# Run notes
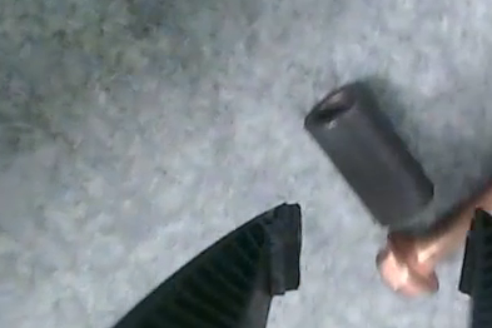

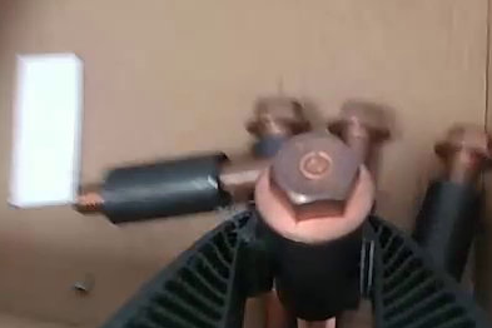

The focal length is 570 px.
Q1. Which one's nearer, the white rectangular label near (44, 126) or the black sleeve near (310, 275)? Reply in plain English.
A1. The closer one is the black sleeve.

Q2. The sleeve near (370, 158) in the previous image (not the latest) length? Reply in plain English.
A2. I'd put the sleeve near (370, 158) in the previous image (not the latest) at 3.8 centimetres.

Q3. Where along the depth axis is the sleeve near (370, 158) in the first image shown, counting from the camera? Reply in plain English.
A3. Its depth is about 13.8 centimetres.

